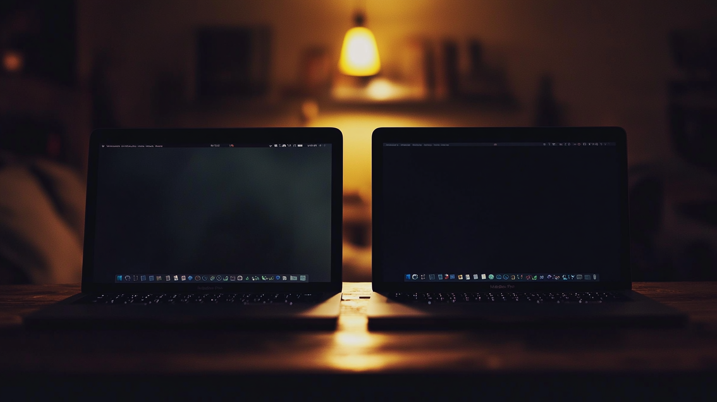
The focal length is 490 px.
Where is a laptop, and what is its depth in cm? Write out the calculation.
Position in the image: (210, 229)
Edges: (25, 319), (341, 210)
Apparent size = √((341 - 25)² + (319 - 210)²) = 334 px
Actual size ≈ 39.2 cm
Depth = focal length · actual size / apparent size = 490 · 39.2 / 334 = 57.5 cm
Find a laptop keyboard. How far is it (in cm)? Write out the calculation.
Position in the image: (204, 299)
Edges: (79, 301), (317, 297)
Apparent size = √((317 - 79)² + (301 - 297)²) = 238 px
Actual size ≈ 26.5 cm
Depth = focal length · actual size / apparent size = 490 · 26.5 / 238 = 54.6 cm
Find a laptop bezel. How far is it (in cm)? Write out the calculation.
Position in the image: (217, 138)
Edges: (86, 205), (342, 191)
Apparent size = √((342 - 86)² + (205 - 191)²) = 256 px
Actual size ≈ 30.2 cm
Depth = focal length · actual size / apparent size = 490 · 30.2 / 256 = 57.8 cm
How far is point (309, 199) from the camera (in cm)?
57.7
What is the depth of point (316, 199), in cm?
57.7
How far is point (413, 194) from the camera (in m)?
0.575
